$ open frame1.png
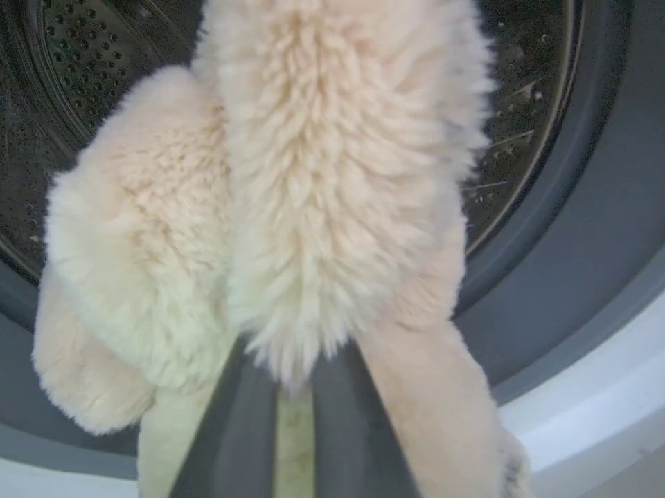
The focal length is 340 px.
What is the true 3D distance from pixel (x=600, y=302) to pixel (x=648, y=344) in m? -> 0.05 meters.
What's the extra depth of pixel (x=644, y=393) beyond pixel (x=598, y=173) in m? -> 0.03 meters.
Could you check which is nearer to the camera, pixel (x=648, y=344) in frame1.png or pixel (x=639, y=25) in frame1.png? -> Pixel (x=639, y=25) in frame1.png.
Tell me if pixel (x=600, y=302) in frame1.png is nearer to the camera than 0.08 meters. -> No.
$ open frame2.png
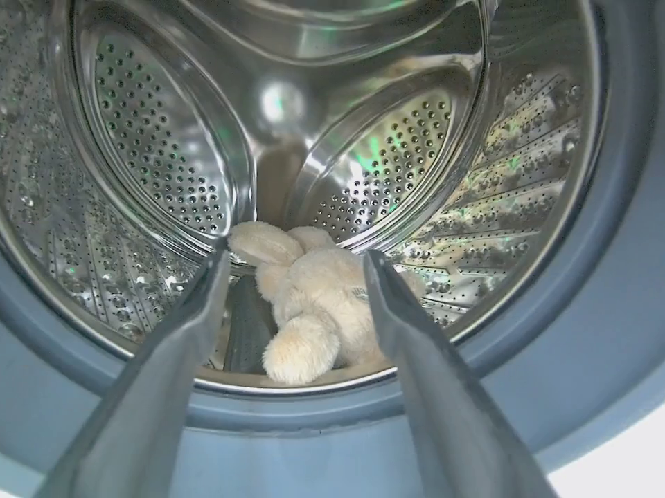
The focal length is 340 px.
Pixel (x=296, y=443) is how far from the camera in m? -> 0.22 meters.
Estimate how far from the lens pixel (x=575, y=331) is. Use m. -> 0.18 meters.
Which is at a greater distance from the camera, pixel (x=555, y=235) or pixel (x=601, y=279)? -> Pixel (x=555, y=235).
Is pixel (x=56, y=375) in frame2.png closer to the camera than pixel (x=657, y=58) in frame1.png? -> No.
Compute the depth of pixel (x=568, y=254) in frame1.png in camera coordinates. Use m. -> 0.18 meters.
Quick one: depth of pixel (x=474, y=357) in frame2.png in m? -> 0.23 meters.
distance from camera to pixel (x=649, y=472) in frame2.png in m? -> 0.19 meters.
